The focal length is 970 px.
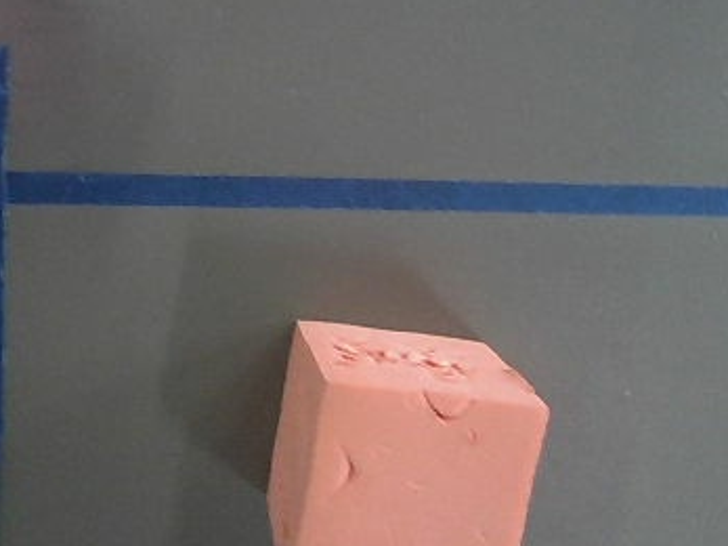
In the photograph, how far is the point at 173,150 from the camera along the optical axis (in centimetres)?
28.6

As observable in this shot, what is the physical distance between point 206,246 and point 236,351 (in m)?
0.034

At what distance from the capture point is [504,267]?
0.314m

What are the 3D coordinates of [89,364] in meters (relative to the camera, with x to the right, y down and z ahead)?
(-0.083, 0.028, 0.295)

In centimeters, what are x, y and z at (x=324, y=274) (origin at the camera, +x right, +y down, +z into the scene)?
(-1.2, 0.0, 30.3)

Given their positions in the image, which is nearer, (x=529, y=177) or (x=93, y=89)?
(x=93, y=89)

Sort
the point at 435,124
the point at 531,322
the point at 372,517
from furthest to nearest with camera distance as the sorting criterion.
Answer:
the point at 531,322 → the point at 435,124 → the point at 372,517

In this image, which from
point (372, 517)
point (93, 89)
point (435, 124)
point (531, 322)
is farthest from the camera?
point (531, 322)

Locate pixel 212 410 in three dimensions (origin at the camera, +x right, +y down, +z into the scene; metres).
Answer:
(-0.047, 0.043, 0.306)

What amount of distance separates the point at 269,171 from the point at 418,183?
47mm

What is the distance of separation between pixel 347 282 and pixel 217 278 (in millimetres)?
40

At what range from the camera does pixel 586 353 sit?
0.326 metres

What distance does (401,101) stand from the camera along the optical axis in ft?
0.968

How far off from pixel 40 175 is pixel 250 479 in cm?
11.5

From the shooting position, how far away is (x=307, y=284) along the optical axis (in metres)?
0.303

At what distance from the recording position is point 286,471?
284mm

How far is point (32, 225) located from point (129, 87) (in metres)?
0.050

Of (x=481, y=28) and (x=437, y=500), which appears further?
(x=481, y=28)

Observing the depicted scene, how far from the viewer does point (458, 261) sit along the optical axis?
31.0cm

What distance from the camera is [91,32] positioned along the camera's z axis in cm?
27.3

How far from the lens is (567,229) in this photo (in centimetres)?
31.5
